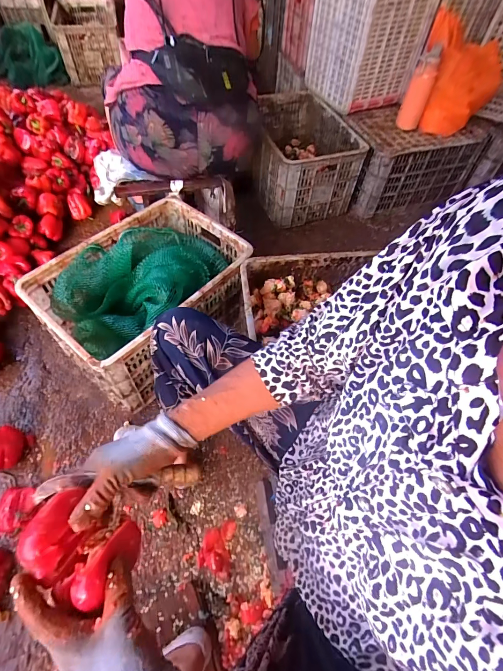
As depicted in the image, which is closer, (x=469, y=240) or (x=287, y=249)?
(x=469, y=240)

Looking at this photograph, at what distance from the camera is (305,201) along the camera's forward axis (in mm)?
1339

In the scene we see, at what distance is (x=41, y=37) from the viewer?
5.758ft

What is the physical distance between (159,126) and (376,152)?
80.2cm

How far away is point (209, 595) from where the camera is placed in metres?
0.715

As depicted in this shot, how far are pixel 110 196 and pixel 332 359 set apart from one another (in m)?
0.947

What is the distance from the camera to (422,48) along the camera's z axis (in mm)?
1318

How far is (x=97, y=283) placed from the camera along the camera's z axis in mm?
908

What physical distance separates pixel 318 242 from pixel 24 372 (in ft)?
3.946

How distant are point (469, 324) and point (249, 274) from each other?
2.499 feet

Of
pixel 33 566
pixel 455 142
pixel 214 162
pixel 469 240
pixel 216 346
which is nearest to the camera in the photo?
pixel 469 240

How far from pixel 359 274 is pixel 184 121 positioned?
801mm

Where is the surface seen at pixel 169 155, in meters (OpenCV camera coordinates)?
(-0.227, -0.500, 0.944)

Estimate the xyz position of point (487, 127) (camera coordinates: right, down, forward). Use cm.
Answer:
(92.1, -81.2, 132.9)

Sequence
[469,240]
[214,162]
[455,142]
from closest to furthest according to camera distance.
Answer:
[469,240] → [214,162] → [455,142]

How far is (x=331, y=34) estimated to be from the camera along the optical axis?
1.334 meters

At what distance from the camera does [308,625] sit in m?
0.409

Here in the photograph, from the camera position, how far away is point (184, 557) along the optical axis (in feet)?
2.463

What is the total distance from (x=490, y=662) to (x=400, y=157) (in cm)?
140.9

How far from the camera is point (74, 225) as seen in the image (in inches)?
53.76

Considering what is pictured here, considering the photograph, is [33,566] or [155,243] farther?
[155,243]

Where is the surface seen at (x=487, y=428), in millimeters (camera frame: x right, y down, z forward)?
(128, 50, 184)

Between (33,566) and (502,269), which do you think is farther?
(33,566)
